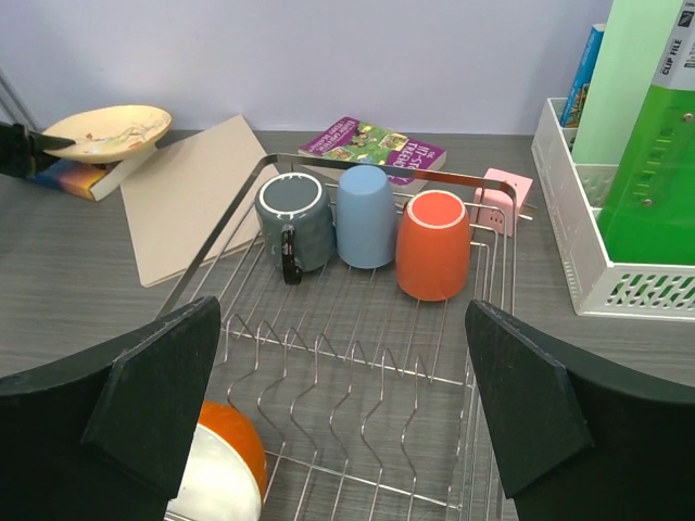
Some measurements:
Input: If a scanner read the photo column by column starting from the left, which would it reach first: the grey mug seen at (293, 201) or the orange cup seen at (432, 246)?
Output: The grey mug.
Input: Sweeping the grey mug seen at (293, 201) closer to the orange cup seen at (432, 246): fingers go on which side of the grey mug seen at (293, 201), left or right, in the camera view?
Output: Left.
